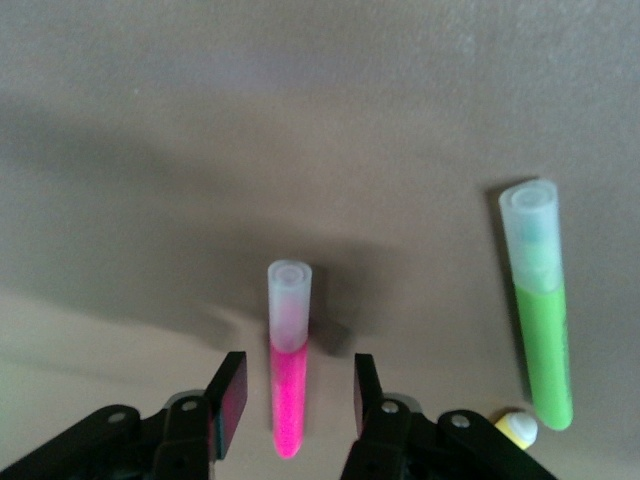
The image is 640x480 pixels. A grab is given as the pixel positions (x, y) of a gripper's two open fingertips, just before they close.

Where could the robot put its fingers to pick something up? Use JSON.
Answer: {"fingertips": [[489, 332], [595, 309]]}

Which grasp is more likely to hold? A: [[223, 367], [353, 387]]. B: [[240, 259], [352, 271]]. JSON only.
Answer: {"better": "A", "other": "off_balance"}

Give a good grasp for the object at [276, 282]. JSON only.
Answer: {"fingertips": [[249, 368], [330, 375]]}

